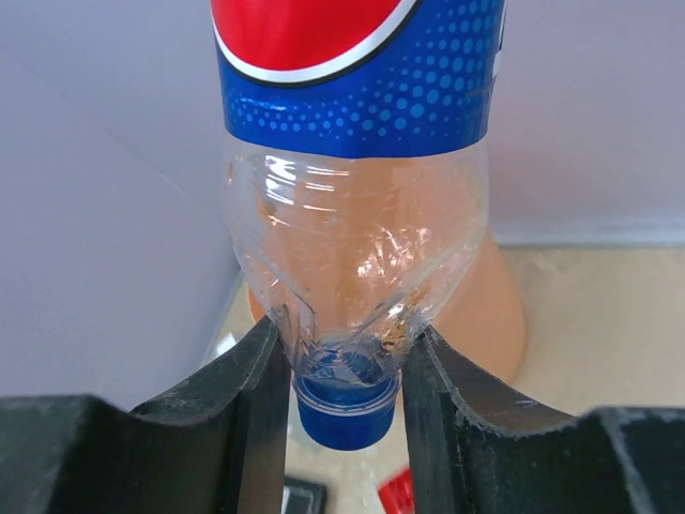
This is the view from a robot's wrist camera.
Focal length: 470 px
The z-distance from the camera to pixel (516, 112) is 46 cm.
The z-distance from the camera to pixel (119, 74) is 60 cm.
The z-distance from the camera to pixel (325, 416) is 13 cm.
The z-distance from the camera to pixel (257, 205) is 12 cm.
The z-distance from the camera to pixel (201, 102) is 60 cm.
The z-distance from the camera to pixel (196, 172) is 77 cm.
